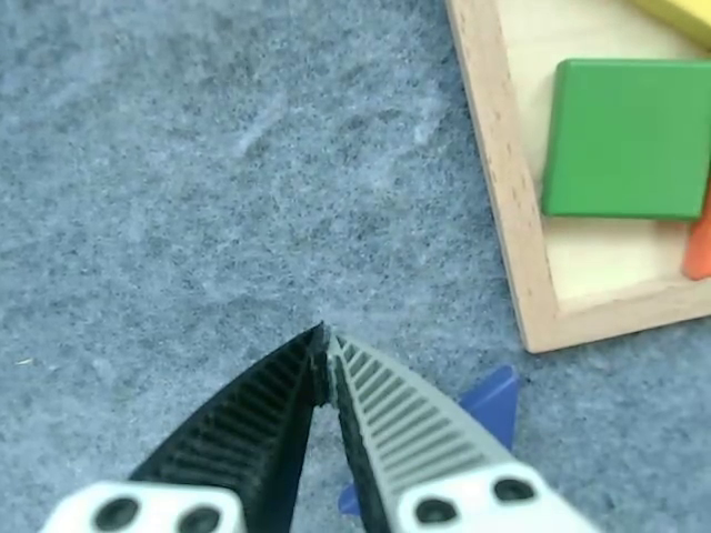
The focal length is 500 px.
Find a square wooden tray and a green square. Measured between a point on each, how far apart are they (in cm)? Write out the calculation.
Square wooden tray: at (496, 189), depth ≈ 12.1 cm
Green square: at (627, 140), depth ≈ 11.5 cm
Difference across the image ≈ 3.0 cm
Depth difference = 12.1 − 11.5 = 0.6 cm
Straight-line distance = √(difference across the image² + depth difference²) = √(3.0² + 0.6²) = 3.1 cm
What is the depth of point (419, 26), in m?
0.12
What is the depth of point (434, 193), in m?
0.13
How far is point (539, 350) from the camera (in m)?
0.13
